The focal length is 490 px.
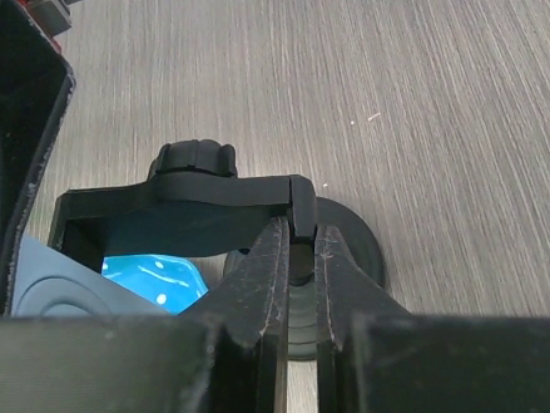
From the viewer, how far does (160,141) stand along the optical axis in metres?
0.44

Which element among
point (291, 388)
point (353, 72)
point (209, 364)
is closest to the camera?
point (209, 364)

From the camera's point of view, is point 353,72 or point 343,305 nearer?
point 343,305

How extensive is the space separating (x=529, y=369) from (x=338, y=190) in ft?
1.11

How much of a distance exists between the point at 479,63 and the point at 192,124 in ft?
0.80

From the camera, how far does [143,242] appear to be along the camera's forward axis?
0.534 feet

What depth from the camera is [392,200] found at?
1.144ft

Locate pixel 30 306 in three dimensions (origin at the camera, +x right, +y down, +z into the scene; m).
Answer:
(-0.059, 0.024, 0.124)

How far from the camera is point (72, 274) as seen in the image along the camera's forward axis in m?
0.14

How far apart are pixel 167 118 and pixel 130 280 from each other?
0.487ft

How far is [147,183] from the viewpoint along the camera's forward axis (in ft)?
0.48

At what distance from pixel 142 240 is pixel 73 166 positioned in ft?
1.12

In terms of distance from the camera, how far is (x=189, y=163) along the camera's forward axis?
0.15 meters

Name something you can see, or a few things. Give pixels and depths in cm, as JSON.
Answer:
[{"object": "cradle", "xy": [179, 205], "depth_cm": 14.3}, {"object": "plate", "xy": [154, 275], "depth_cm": 38.3}]

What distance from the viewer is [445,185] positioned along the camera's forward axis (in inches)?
13.33

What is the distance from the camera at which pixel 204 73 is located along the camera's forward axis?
0.45 metres

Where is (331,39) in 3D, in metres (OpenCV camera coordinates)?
(0.049, -0.145, 0.416)

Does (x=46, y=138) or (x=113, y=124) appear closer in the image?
(x=46, y=138)
